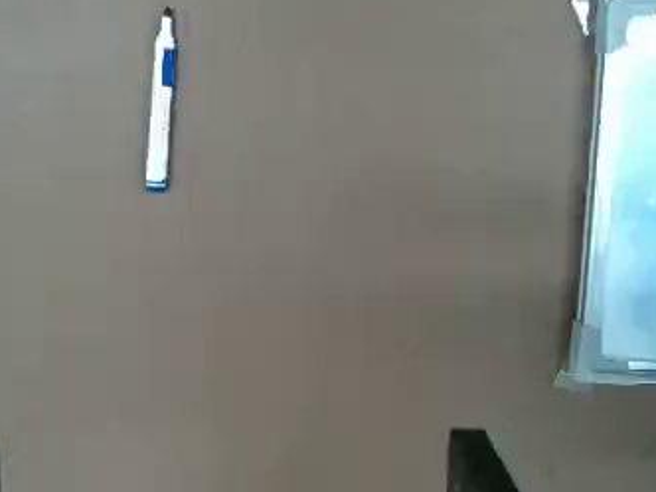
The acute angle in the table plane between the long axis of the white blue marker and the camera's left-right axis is 84 degrees.
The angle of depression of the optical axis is 79 degrees.
